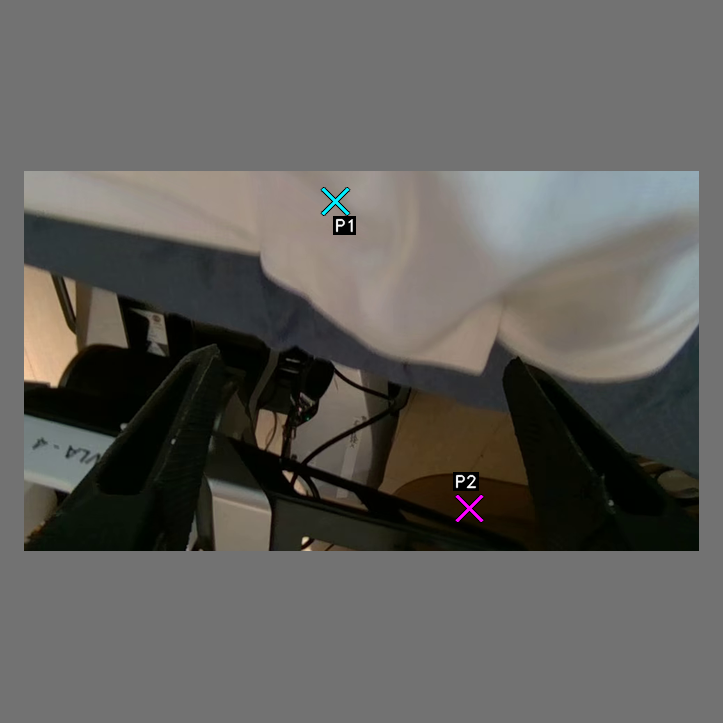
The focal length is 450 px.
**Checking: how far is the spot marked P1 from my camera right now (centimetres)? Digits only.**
16.3

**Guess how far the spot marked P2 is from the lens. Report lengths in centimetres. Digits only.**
110.6

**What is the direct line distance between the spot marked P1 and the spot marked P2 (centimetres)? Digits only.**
106.4

